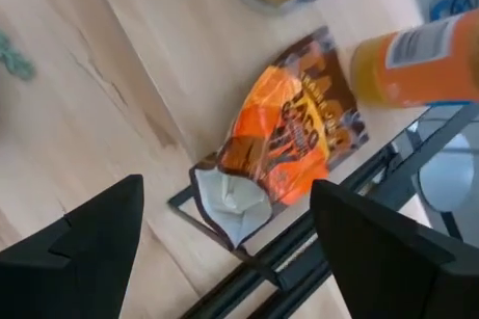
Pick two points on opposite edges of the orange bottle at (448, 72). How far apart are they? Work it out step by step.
True size: about 4.2 cm
Edges: (434, 22), (457, 101)
Size in the image = sqrt((457 - 434)^2 + (101 - 22)^2) = 82 px
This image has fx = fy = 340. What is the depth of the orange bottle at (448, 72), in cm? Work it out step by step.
Distance = focal length * true size / size in the image = 340 * 4.2 / 82 = 17.4 cm
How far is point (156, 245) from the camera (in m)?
0.324
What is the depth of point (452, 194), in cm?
161.1
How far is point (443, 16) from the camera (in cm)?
158.1
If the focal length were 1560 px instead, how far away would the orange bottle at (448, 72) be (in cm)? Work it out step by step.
Distance = focal length * true size / size in the image = 1560 * 4.2 / 82 = 79.9 cm
